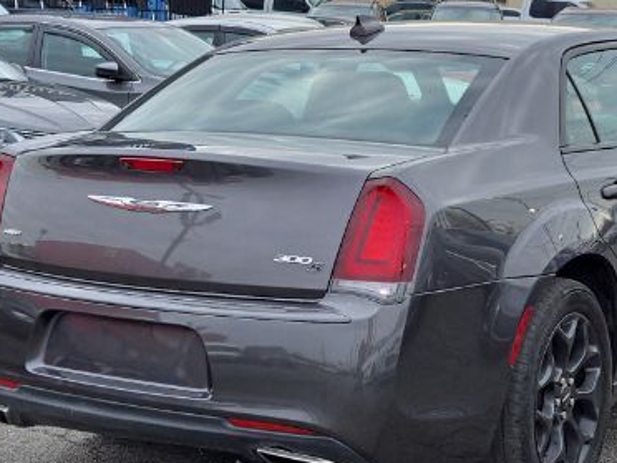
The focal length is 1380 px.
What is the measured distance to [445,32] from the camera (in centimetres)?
525

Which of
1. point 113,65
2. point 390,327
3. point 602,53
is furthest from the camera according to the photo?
point 113,65

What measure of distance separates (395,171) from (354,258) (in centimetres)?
31

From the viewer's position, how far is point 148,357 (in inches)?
161

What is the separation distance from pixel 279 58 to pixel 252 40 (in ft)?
1.40

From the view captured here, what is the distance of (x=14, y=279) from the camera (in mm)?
4385

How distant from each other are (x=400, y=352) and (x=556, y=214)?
92 cm

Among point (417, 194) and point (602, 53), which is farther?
point (602, 53)

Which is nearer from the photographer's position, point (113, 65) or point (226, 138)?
point (226, 138)

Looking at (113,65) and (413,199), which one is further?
(113,65)

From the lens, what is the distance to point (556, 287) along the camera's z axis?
4.45m

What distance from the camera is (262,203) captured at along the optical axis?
4.05 metres

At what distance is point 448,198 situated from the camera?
4.12 meters

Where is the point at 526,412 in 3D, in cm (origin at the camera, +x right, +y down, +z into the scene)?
(68, 57, 432)

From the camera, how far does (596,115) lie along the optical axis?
5.14 m

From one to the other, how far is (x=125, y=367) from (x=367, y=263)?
0.80m

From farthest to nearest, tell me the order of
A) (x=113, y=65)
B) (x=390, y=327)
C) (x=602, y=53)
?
(x=113, y=65), (x=602, y=53), (x=390, y=327)

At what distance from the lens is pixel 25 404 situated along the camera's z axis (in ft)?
14.2

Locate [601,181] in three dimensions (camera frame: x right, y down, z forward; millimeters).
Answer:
(1042, -177, 4872)

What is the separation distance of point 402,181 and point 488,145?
562 mm

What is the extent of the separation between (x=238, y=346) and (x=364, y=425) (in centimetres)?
42

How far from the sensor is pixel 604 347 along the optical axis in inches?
188

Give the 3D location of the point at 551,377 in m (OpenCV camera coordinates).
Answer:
(0.80, 0.48, 4.52)
